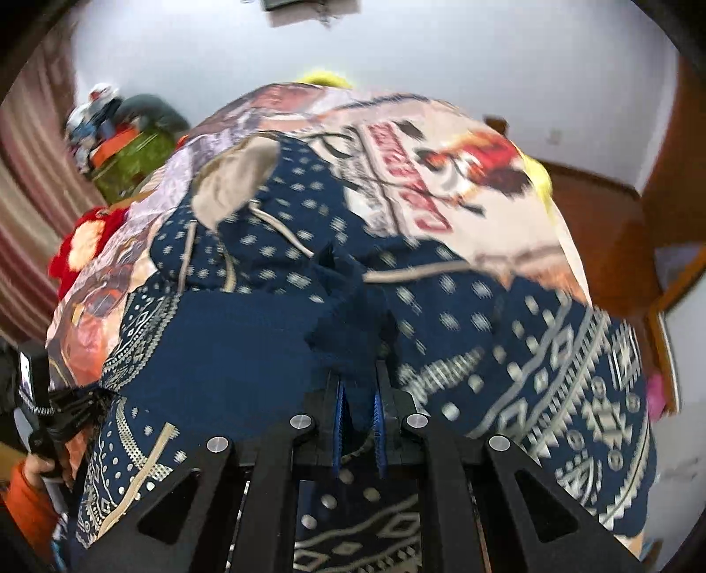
distance from camera to the point at (x=549, y=122), in m? Roughly is fine. -> 0.96 meters
Please determine whether the point at (x=384, y=121) is closer to the camera than the point at (x=519, y=143). (yes/no) -> yes
From where this photo was taken, how far away is the point at (x=157, y=345), in m? Roughly is fine. -> 0.24 meters
whats closer to the camera the point at (x=321, y=144) or the point at (x=196, y=362) -> the point at (x=196, y=362)
Can you tell how far the point at (x=550, y=159) is from the camera, in m? Roughly is fine. -> 1.16 meters
